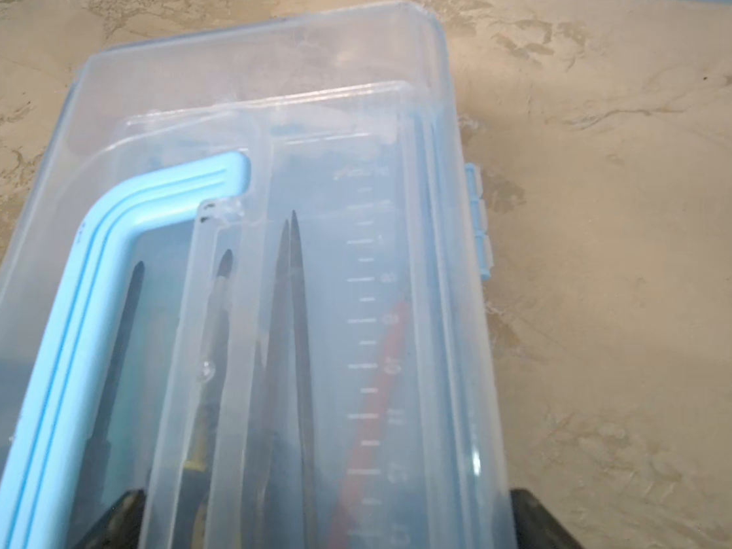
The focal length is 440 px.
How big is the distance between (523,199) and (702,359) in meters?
0.11

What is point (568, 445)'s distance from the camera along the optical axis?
0.21 m

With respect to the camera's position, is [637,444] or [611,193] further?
[611,193]

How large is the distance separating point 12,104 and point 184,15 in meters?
0.17

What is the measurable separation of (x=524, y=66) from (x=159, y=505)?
32.0 centimetres

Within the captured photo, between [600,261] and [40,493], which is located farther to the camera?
[600,261]

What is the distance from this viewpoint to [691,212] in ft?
0.82

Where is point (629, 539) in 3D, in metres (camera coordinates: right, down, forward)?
(0.105, 0.100, 0.190)

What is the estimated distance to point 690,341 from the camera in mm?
222

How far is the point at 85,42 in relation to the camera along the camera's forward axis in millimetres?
384

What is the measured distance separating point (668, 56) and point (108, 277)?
34.6cm

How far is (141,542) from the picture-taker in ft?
0.28

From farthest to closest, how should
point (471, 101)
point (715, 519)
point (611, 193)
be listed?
point (471, 101) > point (611, 193) > point (715, 519)

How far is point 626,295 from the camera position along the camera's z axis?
234mm

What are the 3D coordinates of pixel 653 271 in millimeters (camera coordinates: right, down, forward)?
(143, -2, 239)

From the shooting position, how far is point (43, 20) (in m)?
0.41

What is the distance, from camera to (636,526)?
0.629ft

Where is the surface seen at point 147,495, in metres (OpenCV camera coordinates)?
(-0.048, 0.045, 0.092)

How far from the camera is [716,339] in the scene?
0.22 m

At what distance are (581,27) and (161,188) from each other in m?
0.32

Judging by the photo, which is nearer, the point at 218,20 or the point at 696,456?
the point at 696,456

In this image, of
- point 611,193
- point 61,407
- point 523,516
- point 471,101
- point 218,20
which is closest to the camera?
point 523,516

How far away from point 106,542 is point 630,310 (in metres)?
0.23
